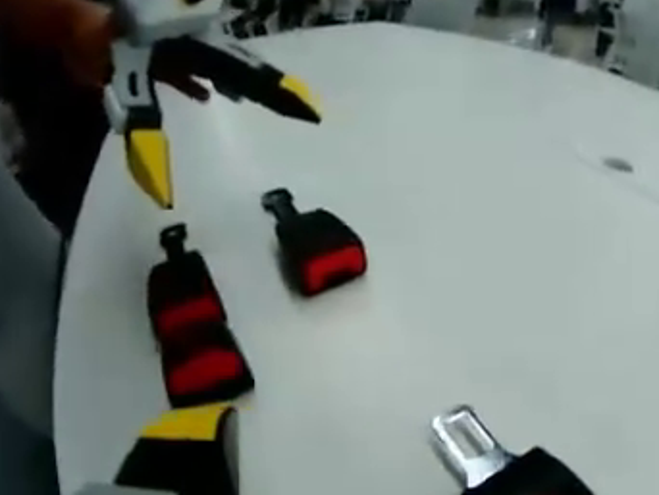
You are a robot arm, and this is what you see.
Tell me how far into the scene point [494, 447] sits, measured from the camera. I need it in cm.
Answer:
16.9cm
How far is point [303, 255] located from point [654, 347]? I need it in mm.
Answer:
241mm
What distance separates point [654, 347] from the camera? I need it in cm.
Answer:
19.4cm
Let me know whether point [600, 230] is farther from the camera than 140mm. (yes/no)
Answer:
yes
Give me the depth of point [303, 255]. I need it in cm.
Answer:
26.8cm
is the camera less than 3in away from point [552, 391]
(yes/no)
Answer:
no
